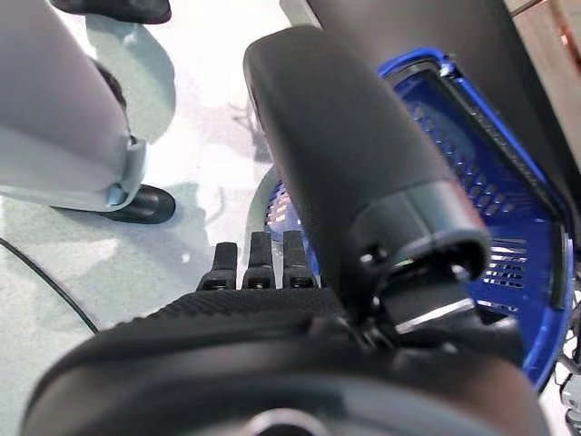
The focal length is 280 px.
Q: Which sits in front relative to the camera, point (110, 228) or point (201, 106)?
A: Point (110, 228).
Q: Camera-to-point (232, 186) range in cm?
A: Approximately 55.0 centimeters.
Q: Point (264, 15) and point (330, 70): which of them is farther from the lens?
A: Point (264, 15).
Q: Which is closer: point (166, 80), point (507, 177)?
A: Point (507, 177).
Q: What is the direct line distance between point (110, 228) and point (264, 15) in cm?
A: Approximately 53.2 centimeters.
